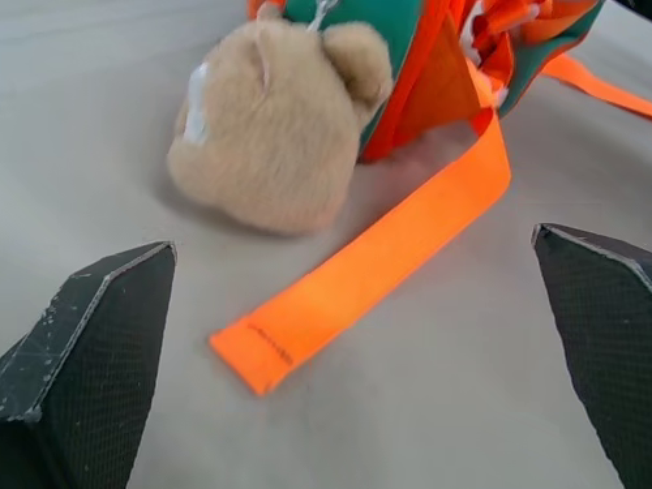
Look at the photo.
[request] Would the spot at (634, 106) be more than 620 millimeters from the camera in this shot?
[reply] no
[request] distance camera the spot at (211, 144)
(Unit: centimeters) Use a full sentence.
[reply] The spot at (211, 144) is at a depth of 17.7 centimeters.
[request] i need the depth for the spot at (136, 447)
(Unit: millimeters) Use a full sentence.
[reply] The distance between the lens and the spot at (136, 447) is 79 millimeters.
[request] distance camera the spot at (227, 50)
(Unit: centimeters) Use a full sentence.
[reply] Along the camera's viewing axis, the spot at (227, 50) is 17.6 centimeters out.
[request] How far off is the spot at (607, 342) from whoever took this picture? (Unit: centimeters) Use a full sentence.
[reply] Along the camera's viewing axis, the spot at (607, 342) is 8.0 centimeters out.
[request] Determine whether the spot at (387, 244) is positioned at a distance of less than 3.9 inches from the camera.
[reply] no
